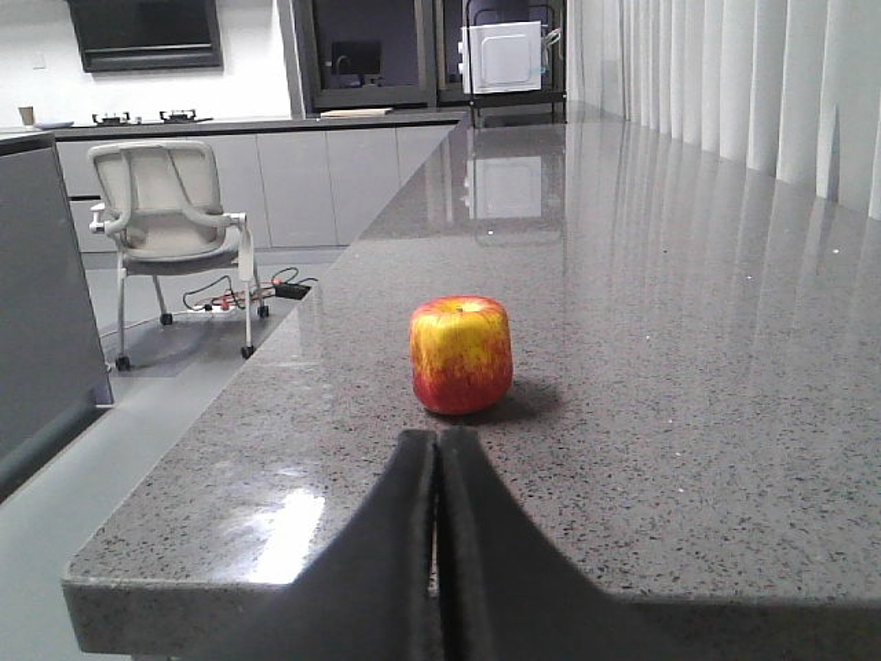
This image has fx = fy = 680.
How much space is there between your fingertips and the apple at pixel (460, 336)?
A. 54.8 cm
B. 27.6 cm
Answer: B
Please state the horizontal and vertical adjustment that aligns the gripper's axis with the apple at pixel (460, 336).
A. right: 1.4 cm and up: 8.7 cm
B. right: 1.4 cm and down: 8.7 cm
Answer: B
